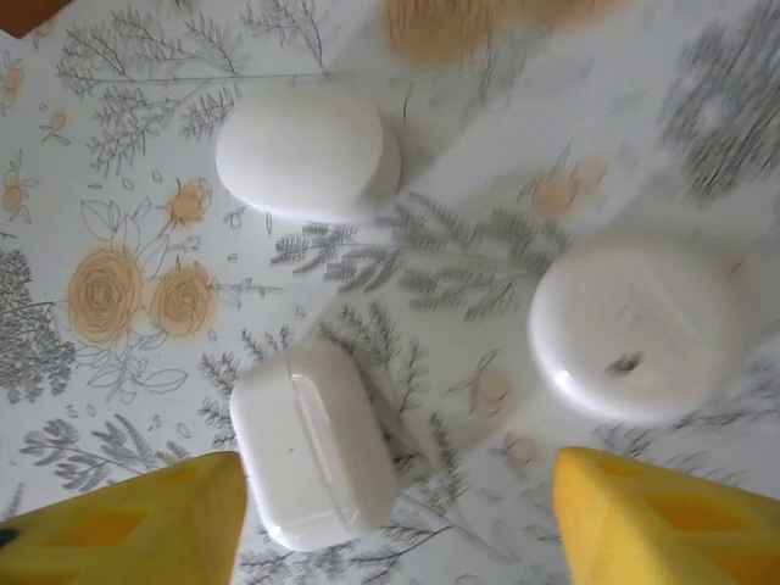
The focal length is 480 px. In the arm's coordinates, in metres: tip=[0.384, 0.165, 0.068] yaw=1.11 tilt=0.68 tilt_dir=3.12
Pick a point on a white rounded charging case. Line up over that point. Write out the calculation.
White rounded charging case: at (318, 463)
Where the gripper would land: (455, 437)
Offset right in the picture ≈ -0.035 m
Offset up in the picture ≈ -0.005 m
Picture right, in the arm's axes = (cos(yaw), sin(yaw)) = (cos(1.11), sin(1.11)) = (0.445, 0.896)
Picture up, in the arm's axes = (-sin(yaw), cos(yaw)) = (-0.896, 0.445)
Move = offset right × picture right + offset up × picture up = -0.035 × (0.445, 0.896) + (-0.005) × (-0.896, 0.445) = (-0.011, -0.034) m
Target = tip + move = (0.384, 0.165) + (-0.011, -0.034) = (0.373, 0.131) m
Distance to move = √((-0.011)² + (-0.034)²) = 0.036 m
Lined up before moving (within 0.02 m)? 0.036 ≥ 0.02, so no
